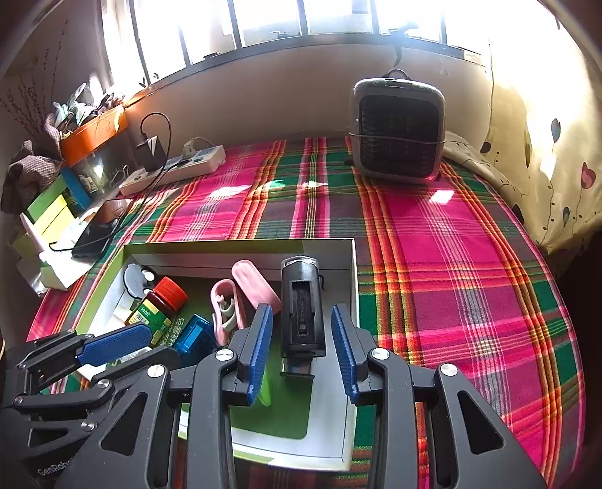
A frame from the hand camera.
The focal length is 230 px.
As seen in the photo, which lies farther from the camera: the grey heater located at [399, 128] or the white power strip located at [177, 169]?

the white power strip

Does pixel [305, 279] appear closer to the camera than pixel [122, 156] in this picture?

yep

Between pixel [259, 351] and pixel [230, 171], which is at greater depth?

pixel [230, 171]

